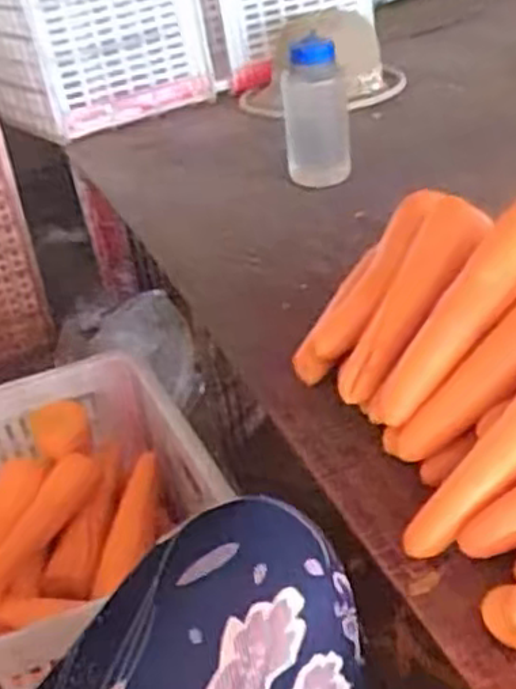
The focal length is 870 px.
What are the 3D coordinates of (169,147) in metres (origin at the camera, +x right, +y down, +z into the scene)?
(-0.130, -0.288, 1.314)

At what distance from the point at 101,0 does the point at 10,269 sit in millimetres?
439

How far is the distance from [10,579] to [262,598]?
0.483 meters

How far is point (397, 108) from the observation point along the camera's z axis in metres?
1.431

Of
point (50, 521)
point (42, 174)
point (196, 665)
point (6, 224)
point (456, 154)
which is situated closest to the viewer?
point (196, 665)

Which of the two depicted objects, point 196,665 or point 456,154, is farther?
point 456,154

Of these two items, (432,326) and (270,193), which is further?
(270,193)

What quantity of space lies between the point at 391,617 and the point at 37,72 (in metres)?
0.988

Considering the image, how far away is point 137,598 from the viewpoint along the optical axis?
18.19 inches

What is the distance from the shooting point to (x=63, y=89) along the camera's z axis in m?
1.425

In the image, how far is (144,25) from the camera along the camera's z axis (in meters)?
1.413

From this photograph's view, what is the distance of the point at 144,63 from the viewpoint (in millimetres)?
1442

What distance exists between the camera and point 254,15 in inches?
66.70

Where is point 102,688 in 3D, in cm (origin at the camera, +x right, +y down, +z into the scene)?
(-7.7, 17.0, 42.2)

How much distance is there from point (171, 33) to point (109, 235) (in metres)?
0.346

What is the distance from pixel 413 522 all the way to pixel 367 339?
18.0 cm

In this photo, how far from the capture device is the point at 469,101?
1398 mm

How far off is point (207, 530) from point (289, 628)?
7.1 centimetres

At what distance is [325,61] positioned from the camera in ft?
3.525

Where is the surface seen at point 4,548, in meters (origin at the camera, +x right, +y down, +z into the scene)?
(-0.256, 0.207, 0.877)

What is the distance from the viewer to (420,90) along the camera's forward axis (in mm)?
1460

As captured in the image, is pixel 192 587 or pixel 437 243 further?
pixel 437 243

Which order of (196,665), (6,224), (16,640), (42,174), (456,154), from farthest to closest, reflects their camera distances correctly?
(42,174)
(6,224)
(456,154)
(16,640)
(196,665)
